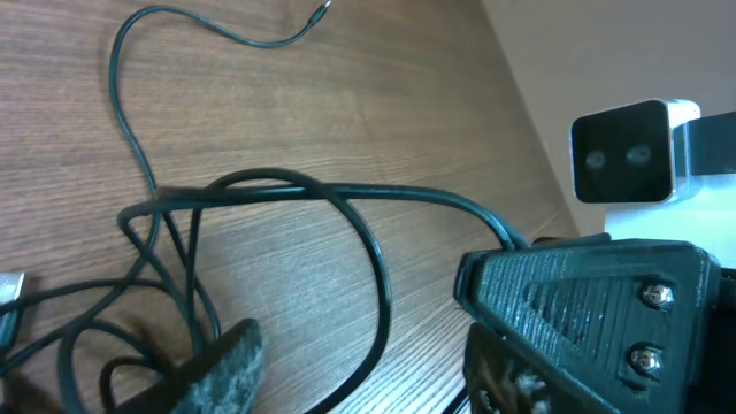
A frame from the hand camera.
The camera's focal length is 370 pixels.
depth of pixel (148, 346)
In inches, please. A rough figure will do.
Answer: 7
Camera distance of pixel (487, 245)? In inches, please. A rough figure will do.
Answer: 17
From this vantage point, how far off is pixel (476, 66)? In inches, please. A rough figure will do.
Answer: 23
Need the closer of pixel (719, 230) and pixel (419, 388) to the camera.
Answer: pixel (719, 230)
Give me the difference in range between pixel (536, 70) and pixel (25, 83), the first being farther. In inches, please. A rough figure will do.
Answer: 19
